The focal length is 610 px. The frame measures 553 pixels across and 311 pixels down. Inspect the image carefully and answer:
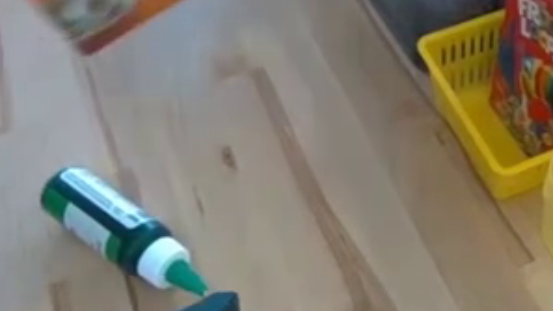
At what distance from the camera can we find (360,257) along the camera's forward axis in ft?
1.198

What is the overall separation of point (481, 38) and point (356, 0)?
132 millimetres

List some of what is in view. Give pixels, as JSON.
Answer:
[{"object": "yellow tray", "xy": [460, 75]}]

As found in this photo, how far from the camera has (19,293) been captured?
0.391 m

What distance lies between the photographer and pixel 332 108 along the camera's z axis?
0.434m

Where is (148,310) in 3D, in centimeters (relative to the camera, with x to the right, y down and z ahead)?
(-7.4, 9.2, 37.1)

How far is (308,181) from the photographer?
0.402m

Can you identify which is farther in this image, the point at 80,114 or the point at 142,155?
the point at 80,114

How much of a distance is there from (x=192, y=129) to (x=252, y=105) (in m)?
0.044

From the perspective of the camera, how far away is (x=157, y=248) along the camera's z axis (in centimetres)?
35.8

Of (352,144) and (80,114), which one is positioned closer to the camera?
(352,144)

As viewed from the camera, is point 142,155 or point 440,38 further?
point 142,155

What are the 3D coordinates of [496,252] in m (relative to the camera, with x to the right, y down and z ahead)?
(0.134, 0.059, 0.351)

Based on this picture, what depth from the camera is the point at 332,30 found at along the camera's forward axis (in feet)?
1.563

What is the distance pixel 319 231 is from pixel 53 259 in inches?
6.49

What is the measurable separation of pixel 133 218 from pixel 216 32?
184 millimetres

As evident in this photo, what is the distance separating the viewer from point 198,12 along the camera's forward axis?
0.508 m

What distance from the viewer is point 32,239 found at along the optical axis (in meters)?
0.412
